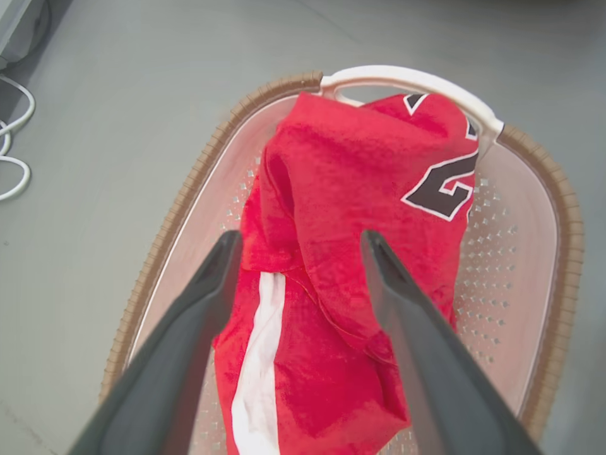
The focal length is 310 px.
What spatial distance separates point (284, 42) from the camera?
40.3 cm

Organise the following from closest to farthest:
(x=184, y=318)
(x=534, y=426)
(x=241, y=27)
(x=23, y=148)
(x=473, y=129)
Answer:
(x=184, y=318), (x=534, y=426), (x=473, y=129), (x=241, y=27), (x=23, y=148)

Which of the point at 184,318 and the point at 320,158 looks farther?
the point at 320,158

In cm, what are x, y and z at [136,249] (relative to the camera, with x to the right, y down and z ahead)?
(-21.0, 2.8, 39.4)

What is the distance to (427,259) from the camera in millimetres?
222

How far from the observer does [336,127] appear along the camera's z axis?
164mm

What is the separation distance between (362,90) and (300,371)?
0.216 metres

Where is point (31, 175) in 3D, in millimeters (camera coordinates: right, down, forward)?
(-404, -76, 452)

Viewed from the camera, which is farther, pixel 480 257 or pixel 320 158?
pixel 480 257

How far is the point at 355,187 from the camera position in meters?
0.191

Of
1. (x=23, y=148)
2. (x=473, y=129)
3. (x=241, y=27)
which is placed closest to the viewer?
(x=473, y=129)

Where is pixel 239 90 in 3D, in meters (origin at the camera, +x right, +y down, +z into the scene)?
(-0.083, -0.181, 0.404)

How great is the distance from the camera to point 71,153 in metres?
0.443

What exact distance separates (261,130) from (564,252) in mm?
207

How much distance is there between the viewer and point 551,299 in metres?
0.161

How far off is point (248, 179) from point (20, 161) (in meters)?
0.435

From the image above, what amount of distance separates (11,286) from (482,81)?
66.5 centimetres

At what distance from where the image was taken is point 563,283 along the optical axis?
0.515 ft

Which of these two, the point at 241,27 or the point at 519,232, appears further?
the point at 241,27

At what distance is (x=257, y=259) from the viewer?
0.283 m

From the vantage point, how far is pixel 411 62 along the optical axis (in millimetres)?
361

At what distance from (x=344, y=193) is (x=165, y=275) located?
136mm

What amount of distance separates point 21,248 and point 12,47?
0.320 m
